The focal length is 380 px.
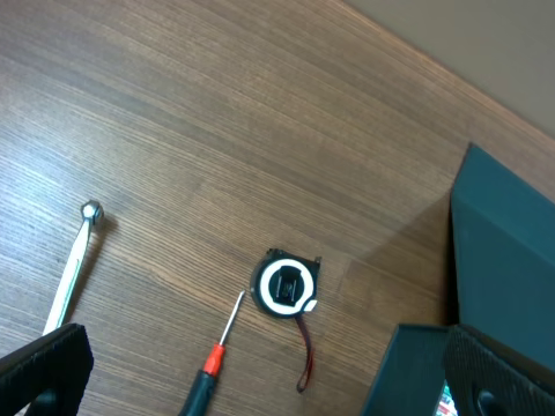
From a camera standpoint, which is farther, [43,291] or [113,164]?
[113,164]

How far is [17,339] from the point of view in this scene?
0.904 ft

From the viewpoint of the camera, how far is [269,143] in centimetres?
37.6

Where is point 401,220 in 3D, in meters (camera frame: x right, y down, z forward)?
(0.132, 0.013, 0.402)

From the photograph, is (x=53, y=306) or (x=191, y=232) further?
(x=191, y=232)

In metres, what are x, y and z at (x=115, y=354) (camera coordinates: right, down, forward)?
(-0.129, 0.116, 0.293)

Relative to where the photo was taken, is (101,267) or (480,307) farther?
(480,307)

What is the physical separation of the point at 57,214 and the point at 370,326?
0.978 ft

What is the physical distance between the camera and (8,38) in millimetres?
324

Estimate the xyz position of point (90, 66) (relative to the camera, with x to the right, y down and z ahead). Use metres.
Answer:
(-0.172, -0.131, 0.340)

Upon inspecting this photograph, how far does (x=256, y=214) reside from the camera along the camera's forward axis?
0.355m

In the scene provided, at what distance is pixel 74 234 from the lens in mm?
305

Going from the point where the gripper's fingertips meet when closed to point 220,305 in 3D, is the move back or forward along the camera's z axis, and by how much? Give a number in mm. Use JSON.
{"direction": "forward", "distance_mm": 230}

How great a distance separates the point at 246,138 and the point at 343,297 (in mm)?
181

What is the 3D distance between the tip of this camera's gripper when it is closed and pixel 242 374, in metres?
0.249

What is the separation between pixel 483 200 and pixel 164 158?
36.2 cm

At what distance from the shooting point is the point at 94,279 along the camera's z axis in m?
0.301

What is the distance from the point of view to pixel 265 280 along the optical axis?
0.304 meters

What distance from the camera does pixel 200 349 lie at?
312mm

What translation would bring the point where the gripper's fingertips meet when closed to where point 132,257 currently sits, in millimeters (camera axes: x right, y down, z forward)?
(-120, 7, 218)

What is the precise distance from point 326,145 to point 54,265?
0.274 metres

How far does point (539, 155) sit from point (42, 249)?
57.0 cm

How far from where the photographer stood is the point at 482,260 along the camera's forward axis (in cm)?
38.1

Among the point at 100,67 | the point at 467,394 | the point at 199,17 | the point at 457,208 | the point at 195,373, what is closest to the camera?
the point at 467,394

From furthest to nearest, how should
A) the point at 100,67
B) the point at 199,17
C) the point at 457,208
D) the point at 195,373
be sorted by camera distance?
the point at 457,208 → the point at 199,17 → the point at 100,67 → the point at 195,373

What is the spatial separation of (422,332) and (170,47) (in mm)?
358

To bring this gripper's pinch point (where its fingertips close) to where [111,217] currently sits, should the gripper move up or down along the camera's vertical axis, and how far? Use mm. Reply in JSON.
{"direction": "up", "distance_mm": 26}
